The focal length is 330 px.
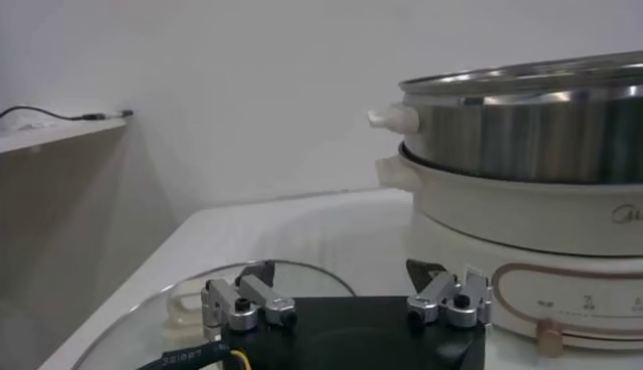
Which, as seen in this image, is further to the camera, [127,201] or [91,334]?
[127,201]

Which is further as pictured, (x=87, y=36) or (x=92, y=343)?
(x=87, y=36)

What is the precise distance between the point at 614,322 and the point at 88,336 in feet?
1.596

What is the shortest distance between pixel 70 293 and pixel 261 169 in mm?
563

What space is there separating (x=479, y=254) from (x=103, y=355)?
0.366 m

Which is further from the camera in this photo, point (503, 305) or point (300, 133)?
point (300, 133)

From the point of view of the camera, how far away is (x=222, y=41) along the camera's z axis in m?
0.605

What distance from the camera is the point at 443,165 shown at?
0.290 meters

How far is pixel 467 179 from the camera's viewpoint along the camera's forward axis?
0.263 metres

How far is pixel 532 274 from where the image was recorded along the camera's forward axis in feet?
0.838

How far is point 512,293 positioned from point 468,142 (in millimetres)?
129

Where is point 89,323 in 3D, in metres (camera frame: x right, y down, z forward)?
(-0.271, 0.155, 0.377)

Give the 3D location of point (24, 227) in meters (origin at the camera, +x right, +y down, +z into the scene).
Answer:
(-0.666, 0.088, 0.725)

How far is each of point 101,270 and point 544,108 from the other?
890 millimetres

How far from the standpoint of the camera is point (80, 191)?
698 mm

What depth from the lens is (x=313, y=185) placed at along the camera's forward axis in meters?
0.689

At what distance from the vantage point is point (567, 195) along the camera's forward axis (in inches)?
8.86

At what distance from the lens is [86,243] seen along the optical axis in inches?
29.02

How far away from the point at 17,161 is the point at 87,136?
165 mm

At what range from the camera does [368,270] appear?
41.4 cm

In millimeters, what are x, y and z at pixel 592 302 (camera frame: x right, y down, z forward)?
(198, 84, 241)

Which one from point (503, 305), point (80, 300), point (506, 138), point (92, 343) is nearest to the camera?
point (506, 138)

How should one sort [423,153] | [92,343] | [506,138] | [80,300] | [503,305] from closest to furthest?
1. [506,138]
2. [503,305]
3. [423,153]
4. [92,343]
5. [80,300]
